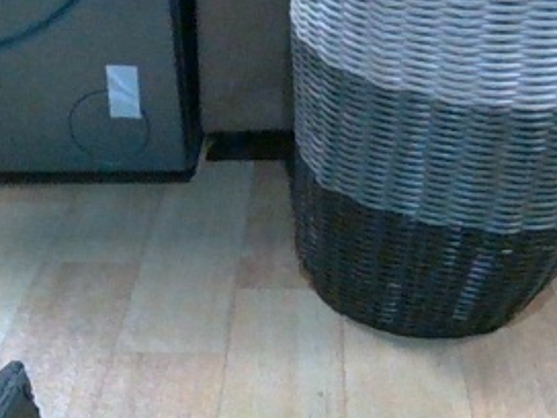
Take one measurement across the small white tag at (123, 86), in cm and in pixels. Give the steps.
Actual size ≈ 7.0 cm
Endpoints: (122, 67), (126, 118)
Apparent size = √((126 - 122)² + (118 - 67)²) = 51 px
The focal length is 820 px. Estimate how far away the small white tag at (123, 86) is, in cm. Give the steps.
Depth = focal length · actual size / apparent size = 820 · 7.0 / 51 = 112.5 cm
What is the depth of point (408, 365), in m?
0.865
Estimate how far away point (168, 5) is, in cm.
101.0
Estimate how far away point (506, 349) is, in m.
0.884
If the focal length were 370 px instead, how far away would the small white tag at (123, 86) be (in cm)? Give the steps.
Depth = focal length · actual size / apparent size = 370 · 7.0 / 51 = 50.8 cm
